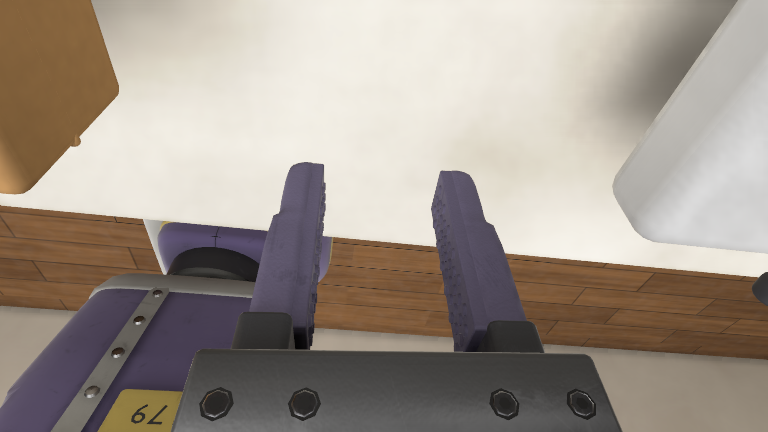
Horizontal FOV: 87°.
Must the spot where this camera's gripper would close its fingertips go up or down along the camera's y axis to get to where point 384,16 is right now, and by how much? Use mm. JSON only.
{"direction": "up", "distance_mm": 68}

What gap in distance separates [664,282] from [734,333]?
62.5 centimetres

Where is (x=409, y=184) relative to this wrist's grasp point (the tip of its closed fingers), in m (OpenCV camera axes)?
(0.015, -0.008, 0.089)

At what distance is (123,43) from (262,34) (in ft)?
0.188

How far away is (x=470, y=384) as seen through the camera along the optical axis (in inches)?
2.64

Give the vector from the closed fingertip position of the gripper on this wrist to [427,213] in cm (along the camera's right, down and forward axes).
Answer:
(2.6, 0.8, 10.5)

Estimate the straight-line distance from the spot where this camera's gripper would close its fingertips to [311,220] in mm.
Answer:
33

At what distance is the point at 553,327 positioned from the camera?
1.757 meters

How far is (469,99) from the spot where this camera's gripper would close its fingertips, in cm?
8.0

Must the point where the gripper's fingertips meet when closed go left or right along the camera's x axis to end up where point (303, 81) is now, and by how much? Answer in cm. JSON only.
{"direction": "left", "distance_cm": 3.4}

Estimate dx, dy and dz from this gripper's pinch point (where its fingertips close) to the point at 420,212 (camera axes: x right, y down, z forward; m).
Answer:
(0.022, 0.007, 0.104)

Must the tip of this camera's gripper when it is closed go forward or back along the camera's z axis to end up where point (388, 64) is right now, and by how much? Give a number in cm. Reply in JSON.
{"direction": "forward", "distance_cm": 4.3}

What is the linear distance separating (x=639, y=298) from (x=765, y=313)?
58.5 centimetres

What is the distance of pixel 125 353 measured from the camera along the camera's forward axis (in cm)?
32.7

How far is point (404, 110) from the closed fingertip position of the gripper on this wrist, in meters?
0.071

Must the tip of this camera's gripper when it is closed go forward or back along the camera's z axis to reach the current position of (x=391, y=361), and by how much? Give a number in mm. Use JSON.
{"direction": "back", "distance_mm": 62}

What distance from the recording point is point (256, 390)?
6.3 centimetres

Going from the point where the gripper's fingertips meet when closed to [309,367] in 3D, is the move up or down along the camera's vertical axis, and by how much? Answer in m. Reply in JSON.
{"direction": "down", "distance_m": 0.034}

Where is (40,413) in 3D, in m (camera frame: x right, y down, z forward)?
(-0.235, 0.135, 0.280)

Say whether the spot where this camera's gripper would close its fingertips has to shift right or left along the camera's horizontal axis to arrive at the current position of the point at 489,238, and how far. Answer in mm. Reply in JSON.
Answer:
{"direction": "right", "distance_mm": 28}
